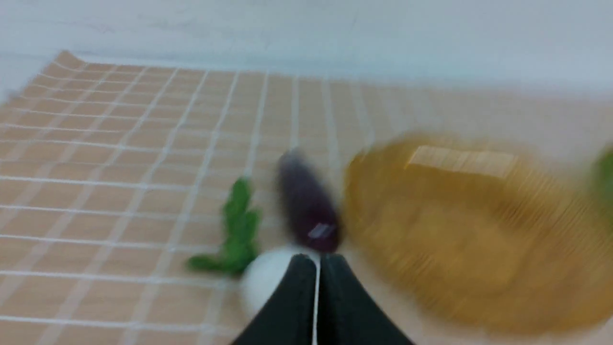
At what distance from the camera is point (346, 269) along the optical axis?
0.342ft

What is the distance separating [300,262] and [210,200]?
1.020 feet

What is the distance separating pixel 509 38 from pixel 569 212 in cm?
41.6

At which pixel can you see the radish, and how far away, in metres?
(261, 280), 0.279 metres

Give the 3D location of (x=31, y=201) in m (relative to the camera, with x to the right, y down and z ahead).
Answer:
(-0.245, 0.021, 0.385)

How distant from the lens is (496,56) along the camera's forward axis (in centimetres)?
74.7

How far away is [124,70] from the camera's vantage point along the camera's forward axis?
66.3 centimetres

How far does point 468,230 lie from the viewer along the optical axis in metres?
0.40

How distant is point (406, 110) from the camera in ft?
1.98

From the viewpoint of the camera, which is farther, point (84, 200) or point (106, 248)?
point (84, 200)

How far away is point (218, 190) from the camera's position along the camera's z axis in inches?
16.49

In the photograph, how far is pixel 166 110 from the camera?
1.818 ft

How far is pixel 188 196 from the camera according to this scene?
16.08 inches

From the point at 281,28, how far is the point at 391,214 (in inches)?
16.45

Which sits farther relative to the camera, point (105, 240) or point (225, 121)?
point (225, 121)

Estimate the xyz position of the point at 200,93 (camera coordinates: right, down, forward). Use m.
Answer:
(-0.151, -0.119, 0.608)
